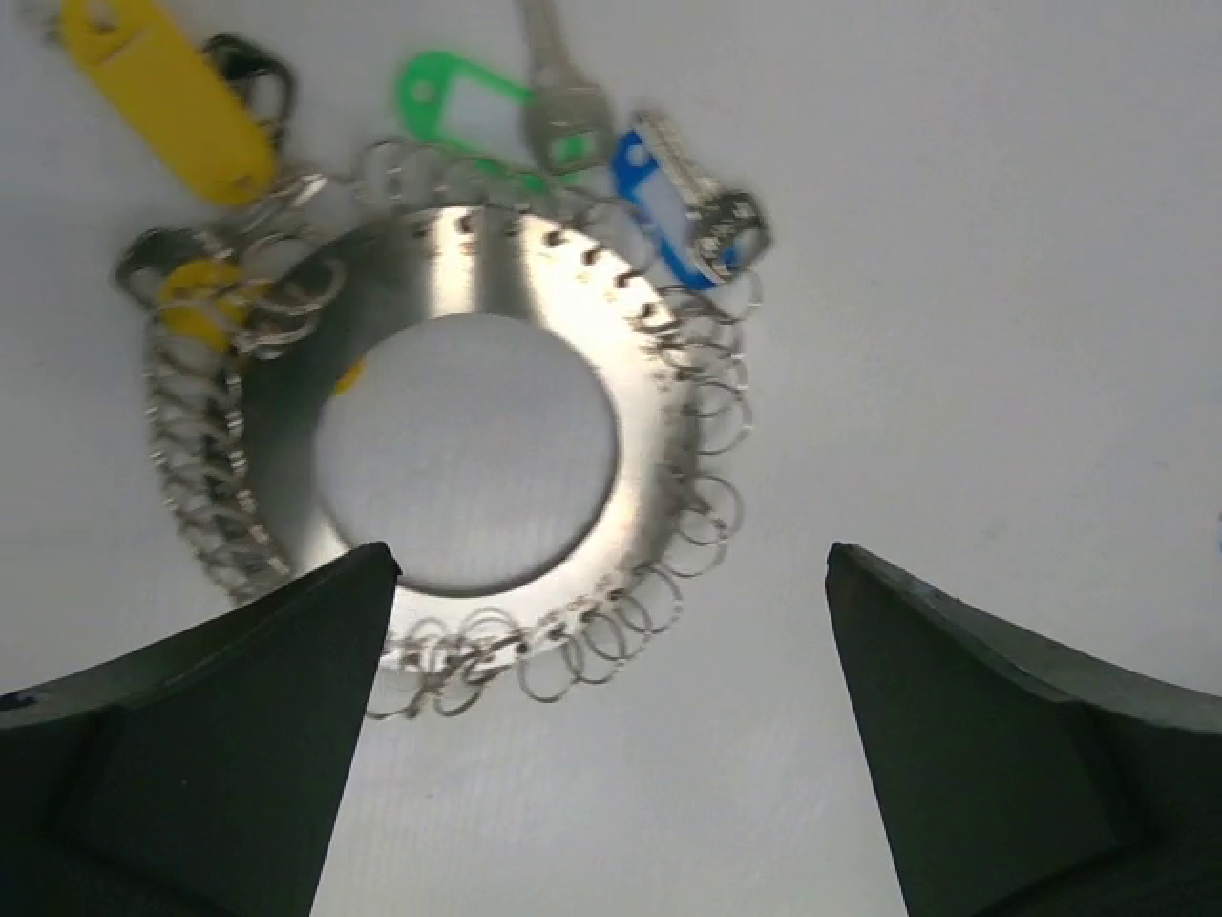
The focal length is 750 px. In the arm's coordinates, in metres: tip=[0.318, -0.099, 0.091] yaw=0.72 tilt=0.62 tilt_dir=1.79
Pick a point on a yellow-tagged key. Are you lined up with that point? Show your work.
Yellow-tagged key: pixel (125, 42)
Going straight down, the gripper lands at: (523, 443)
Gap right in the image ≈ -0.080 m
Gap up in the image ≈ 0.095 m
Image right, in the arm's axes = (cos(yaw), sin(yaw)) = (cos(0.72), sin(0.72)) = (0.752, 0.659)
Image up, in the arm's axes = (-sin(yaw), cos(yaw)) = (-0.659, 0.752)
Move = gap right · image right + gap up · image up = -0.080 · (0.752, 0.659) + 0.095 · (-0.659, 0.752) = (-0.123, 0.019) m
Goal = tip + move = (0.318, -0.099) + (-0.123, 0.019) = (0.195, -0.080) m
Distance to move = √((-0.123)² + 0.019²) = 0.124 m
Lined up (within 0.02 m)? 0.124 ≥ 0.02, so no
